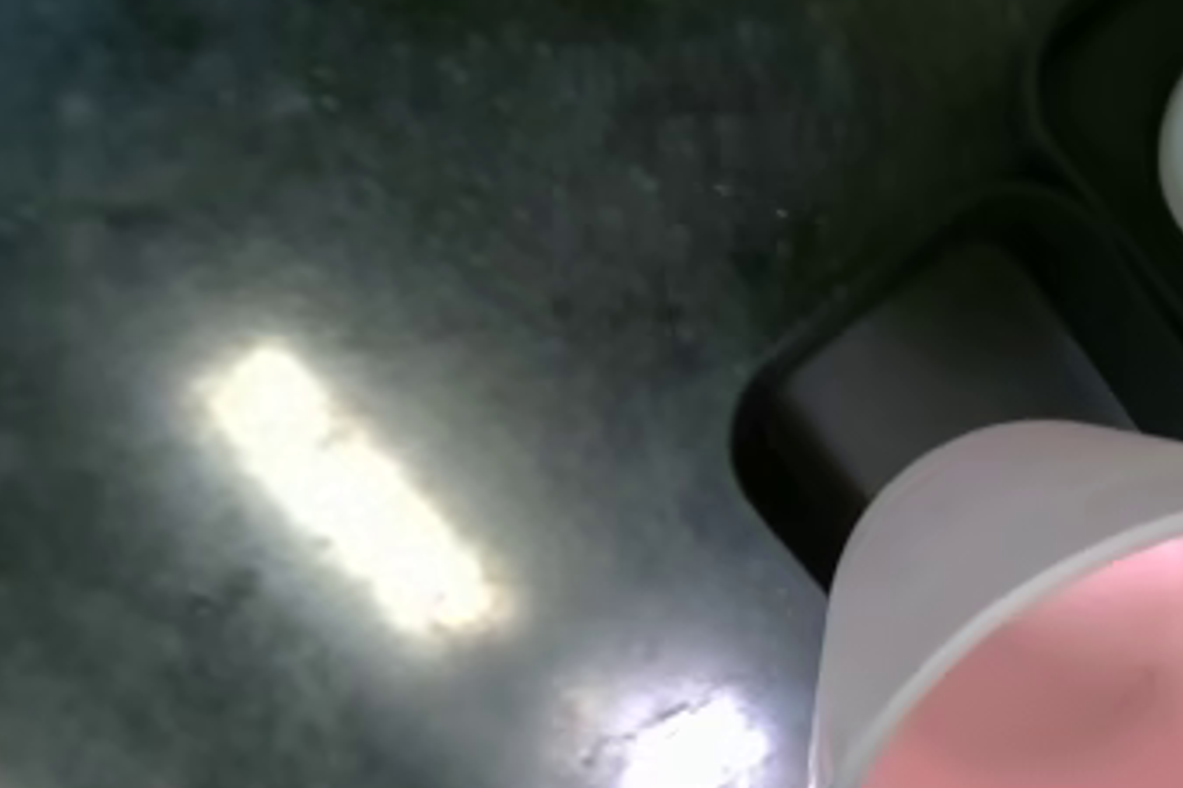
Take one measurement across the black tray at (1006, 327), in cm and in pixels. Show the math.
Actual span ~ 10.3 cm
Edges: (734, 445), (1153, 308)
Apparent span = sqrt((1153 - 734)**2 + (445 - 308)**2) = 441 px
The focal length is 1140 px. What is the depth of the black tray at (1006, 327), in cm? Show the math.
Distance from the camera = focal length * actual span / apparent span = 1140 * 10.3 / 441 = 26.6 cm
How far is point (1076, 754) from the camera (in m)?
0.16
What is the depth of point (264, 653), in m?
0.27
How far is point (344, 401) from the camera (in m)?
0.26
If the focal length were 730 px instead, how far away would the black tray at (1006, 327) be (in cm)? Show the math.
Distance from the camera = focal length * actual span / apparent span = 730 * 10.3 / 441 = 17.0 cm
